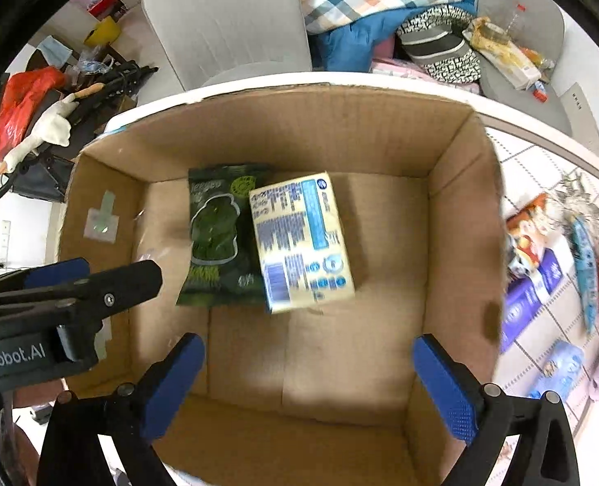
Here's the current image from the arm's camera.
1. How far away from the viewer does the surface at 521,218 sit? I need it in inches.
6.2 inches
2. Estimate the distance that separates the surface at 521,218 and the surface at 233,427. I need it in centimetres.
31.6 centimetres
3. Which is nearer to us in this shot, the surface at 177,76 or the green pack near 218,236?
the green pack near 218,236
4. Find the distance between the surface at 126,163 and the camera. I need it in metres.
0.207 metres
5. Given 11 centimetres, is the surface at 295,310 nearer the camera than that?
no
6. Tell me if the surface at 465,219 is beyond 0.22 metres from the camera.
no
